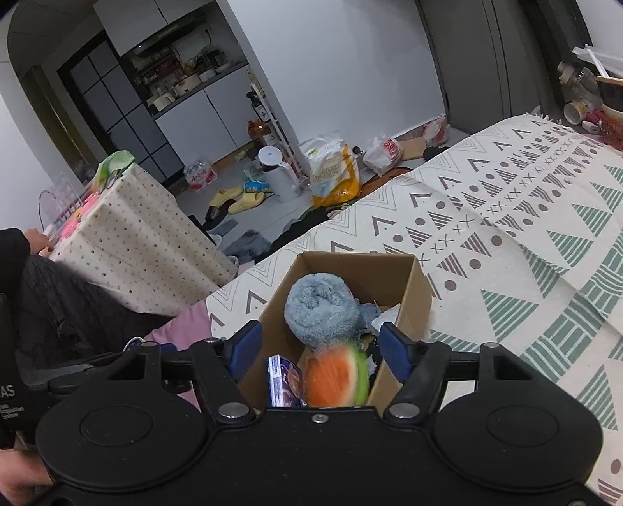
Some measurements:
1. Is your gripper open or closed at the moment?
My gripper is open.
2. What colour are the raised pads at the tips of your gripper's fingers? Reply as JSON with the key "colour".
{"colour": "blue"}
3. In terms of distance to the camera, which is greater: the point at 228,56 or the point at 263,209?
the point at 228,56
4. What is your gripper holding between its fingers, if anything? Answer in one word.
Nothing
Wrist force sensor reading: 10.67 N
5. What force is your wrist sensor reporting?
10.67 N
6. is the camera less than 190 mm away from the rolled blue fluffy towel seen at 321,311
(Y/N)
N
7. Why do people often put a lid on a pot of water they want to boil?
A lid traps heat, so the water boils sooner.
